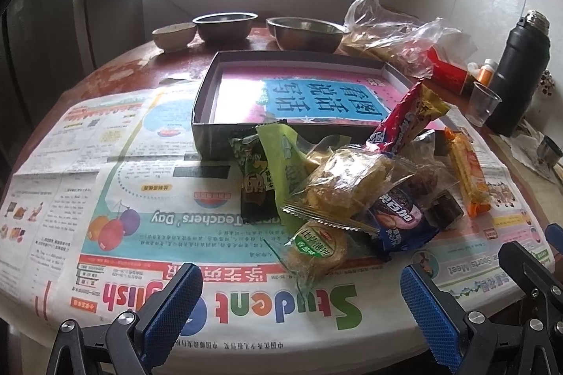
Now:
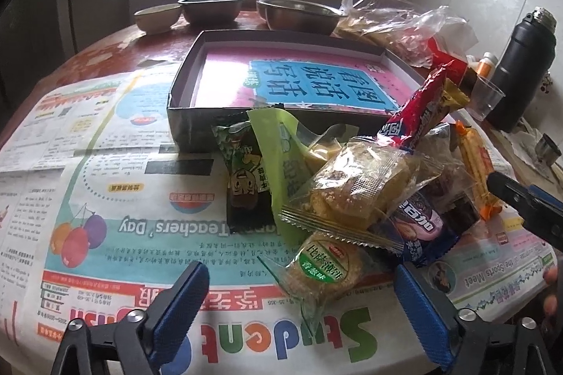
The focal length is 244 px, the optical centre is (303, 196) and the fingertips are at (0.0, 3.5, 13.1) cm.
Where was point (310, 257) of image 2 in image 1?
[304, 239]
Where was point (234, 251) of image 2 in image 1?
[246, 237]
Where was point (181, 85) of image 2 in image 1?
[202, 103]
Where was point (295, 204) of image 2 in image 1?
[294, 199]
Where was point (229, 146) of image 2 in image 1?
[243, 154]
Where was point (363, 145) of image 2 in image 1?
[349, 151]
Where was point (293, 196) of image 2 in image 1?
[292, 192]
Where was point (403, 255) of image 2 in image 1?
[382, 240]
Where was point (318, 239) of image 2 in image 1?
[311, 225]
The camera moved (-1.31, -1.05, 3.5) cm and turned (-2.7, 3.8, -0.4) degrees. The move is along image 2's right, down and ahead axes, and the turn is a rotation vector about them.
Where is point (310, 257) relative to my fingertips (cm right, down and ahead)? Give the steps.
Same point in image 1: (304, 239)
Lens distortion: small
Without the rotation = (304, 239) rotated by (2.7, -3.8, 0.4) degrees = (288, 227)
Parallax in y = 227 - 257 = -30 px
Pixels from centre = 227 - 196 = 31 px
Depth = (focal length × move down - pixels from centre × move ahead) / parallax = (244 × (-1.05) - 31 × 3.5) / (-30) = (-256.2 - 108.5) / (-30) = -364.7 / (-30) = 12.2 cm
Right of the camera = (x - centre x) × depth / focal length = (310 - 303) × 12.2 / 244 = 0.3 cm
Down from the camera = (y - centre y) × depth / focal length = (257 - 196) × 12.2 / 244 = 3.0 cm
Offset = (right, down, depth) - fingertips = (0.3, 3.0, 12.2) - (0.0, 3.5, 13.1) = (0.3, -0.5, -0.9) cm
Between the fingers? yes
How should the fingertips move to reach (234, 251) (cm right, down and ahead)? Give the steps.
Same point in image 1: (246, 237)
Lens distortion: small
Without the rotation = (246, 237) rotated by (2.7, -3.8, 0.4) degrees = (229, 225)
Parallax in y = 225 - 251 = -26 px
Pixels from centre = 225 - 196 = 29 px
Depth = (focal length × move down - pixels from centre × move ahead) / parallax = (244 × (-1.05) - 29 × 3.5) / (-26) = (-256.2 - 101.5) / (-26) = -357.7 / (-26) = 13.8 cm
Right of the camera ≈ -4.1 cm
Down from the camera ≈ 3.2 cm
Offset = (right, down, depth) - fingertips = (-4.1, 3.2, 13.8) - (0.0, 3.5, 13.1) = (-4.1, -0.3, 0.7) cm
Between the fingers? maybe
